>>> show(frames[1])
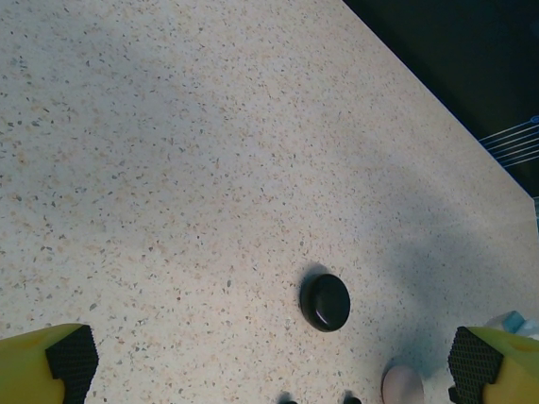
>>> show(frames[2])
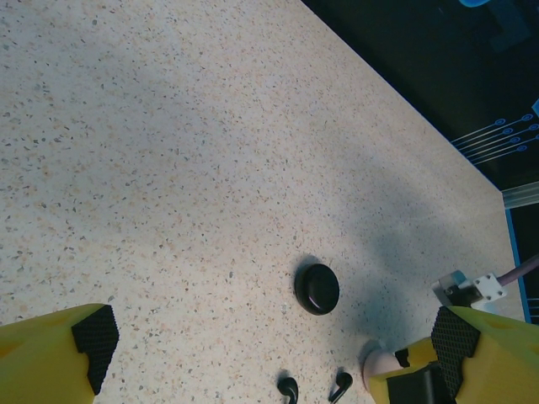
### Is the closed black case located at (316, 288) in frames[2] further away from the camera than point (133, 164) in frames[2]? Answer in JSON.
{"value": true}

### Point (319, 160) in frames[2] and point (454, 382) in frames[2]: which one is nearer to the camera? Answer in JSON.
{"value": "point (454, 382) in frames[2]"}

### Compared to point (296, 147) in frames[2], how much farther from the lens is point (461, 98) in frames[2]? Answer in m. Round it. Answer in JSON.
{"value_m": 0.24}

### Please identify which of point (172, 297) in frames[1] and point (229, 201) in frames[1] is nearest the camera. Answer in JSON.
{"value": "point (172, 297) in frames[1]"}

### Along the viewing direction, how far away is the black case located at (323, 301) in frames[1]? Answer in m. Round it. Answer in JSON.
{"value_m": 0.30}

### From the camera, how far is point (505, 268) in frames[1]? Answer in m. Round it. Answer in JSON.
{"value_m": 0.61}

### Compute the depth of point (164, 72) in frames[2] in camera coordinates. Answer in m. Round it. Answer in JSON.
{"value_m": 0.29}

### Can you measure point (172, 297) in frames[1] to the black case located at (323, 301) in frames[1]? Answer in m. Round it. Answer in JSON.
{"value_m": 0.13}

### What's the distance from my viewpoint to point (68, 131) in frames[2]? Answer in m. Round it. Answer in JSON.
{"value_m": 0.23}

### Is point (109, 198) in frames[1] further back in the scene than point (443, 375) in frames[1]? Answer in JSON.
{"value": false}

